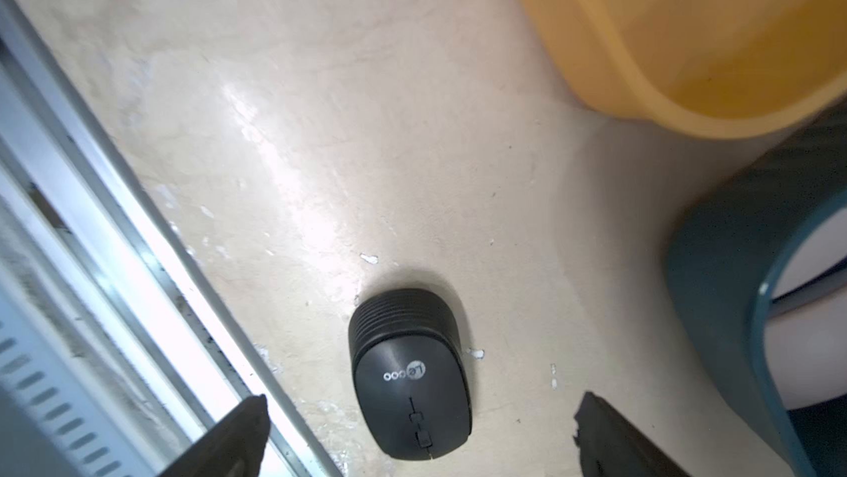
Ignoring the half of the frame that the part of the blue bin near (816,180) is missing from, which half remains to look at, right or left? Right.
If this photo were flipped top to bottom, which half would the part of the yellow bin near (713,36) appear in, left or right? Right.
